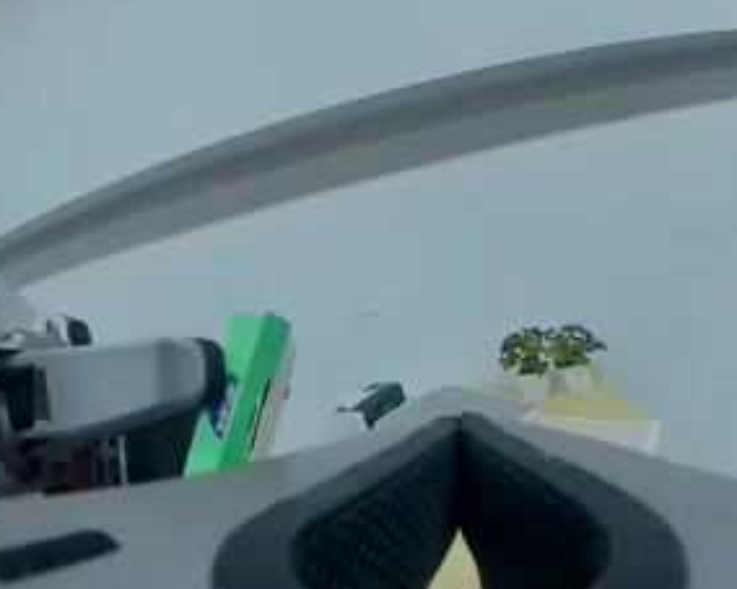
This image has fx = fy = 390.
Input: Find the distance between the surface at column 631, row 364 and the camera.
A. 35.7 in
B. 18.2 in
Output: A. 35.7 in
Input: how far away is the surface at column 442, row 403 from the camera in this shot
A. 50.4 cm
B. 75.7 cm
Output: B. 75.7 cm
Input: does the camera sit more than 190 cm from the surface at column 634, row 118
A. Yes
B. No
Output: B. No
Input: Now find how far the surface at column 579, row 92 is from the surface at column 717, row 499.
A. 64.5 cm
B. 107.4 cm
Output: B. 107.4 cm
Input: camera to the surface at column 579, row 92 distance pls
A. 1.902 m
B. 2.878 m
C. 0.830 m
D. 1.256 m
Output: C. 0.830 m
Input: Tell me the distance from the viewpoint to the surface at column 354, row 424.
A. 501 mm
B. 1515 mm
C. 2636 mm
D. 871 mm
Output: D. 871 mm
